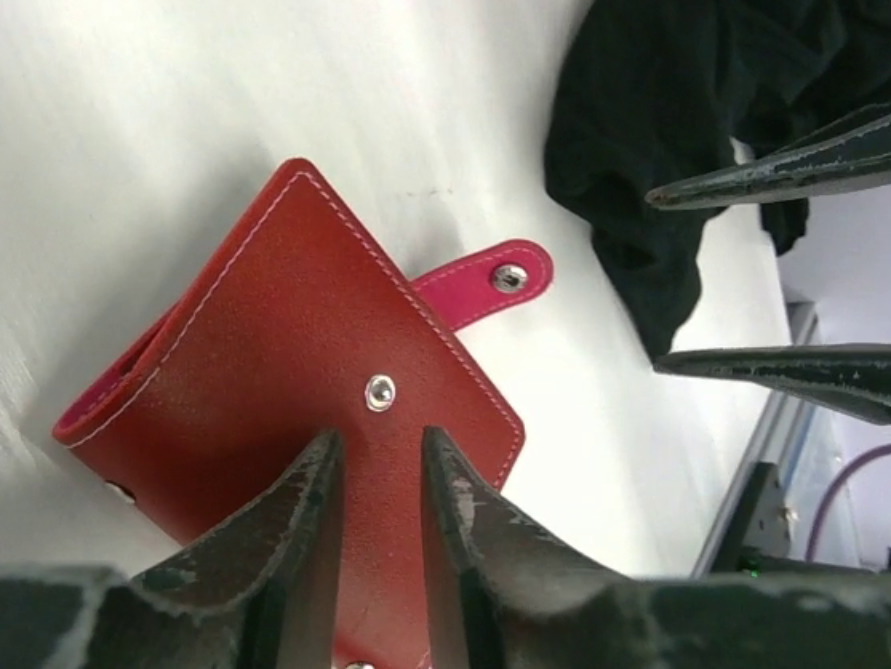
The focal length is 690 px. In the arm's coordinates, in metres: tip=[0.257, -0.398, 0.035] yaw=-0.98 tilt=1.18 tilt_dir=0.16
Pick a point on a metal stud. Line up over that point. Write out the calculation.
Metal stud: pixel (511, 276)
Where the gripper would land: (354, 443)
Error right in the picture ≈ 0.052 m
Error up in the picture ≈ 0.045 m
Picture right, in the arm's axes = (cos(yaw), sin(yaw)) = (cos(-0.98), sin(-0.98)) = (0.557, -0.830)
Picture up, in the arm's axes = (-sin(yaw), cos(yaw)) = (0.830, 0.557)
Move = error right × picture right + error up × picture up = 0.052 × (0.557, -0.830) + 0.045 × (0.830, 0.557) = (0.066, -0.018) m
Target = tip + move = (0.257, -0.398) + (0.066, -0.018) = (0.323, -0.416) m
Distance to move = √(0.066² + (-0.018)²) = 0.068 m
Lined up to begin with (within 0.02 m)? 0.068 ≥ 0.02, so no
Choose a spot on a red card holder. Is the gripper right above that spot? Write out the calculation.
Red card holder: pixel (299, 346)
Where the gripper would land: (354, 443)
Error right in the picture ≈ -0.017 m
Error up in the picture ≈ 0.020 m
Picture right, in the arm's axes = (cos(yaw), sin(yaw)) = (cos(-0.98), sin(-0.98)) = (0.557, -0.830)
Picture up, in the arm's axes = (-sin(yaw), cos(yaw)) = (0.830, 0.557)
Move = error right × picture right + error up × picture up = -0.017 × (0.557, -0.830) + 0.020 × (0.830, 0.557) = (0.007, 0.025) m
Target = tip + move = (0.257, -0.398) + (0.007, 0.025) = (0.264, -0.373) m
Distance to move = √(0.007² + 0.025²) = 0.026 m
Lined up (within 0.02 m)? 0.026 ≥ 0.02, so no
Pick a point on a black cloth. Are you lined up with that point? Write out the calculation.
Black cloth: pixel (719, 55)
Where the gripper would land: (354, 443)
Error right in the picture ≈ 0.209 m
Error up in the picture ≈ 0.173 m
Picture right, in the arm's axes = (cos(yaw), sin(yaw)) = (cos(-0.98), sin(-0.98)) = (0.557, -0.830)
Picture up, in the arm's axes = (-sin(yaw), cos(yaw)) = (0.830, 0.557)
Move = error right × picture right + error up × picture up = 0.209 × (0.557, -0.830) + 0.173 × (0.830, 0.557) = (0.260, -0.077) m
Target = tip + move = (0.257, -0.398) + (0.260, -0.077) = (0.517, -0.475) m
Distance to move = √(0.260² + (-0.077)²) = 0.271 m
Lined up (within 0.02 m)? 0.271 ≥ 0.02, so no
